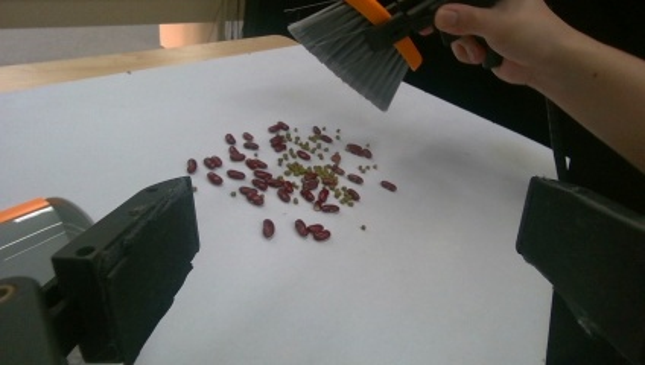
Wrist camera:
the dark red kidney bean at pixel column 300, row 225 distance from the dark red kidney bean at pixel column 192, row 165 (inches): 4.4
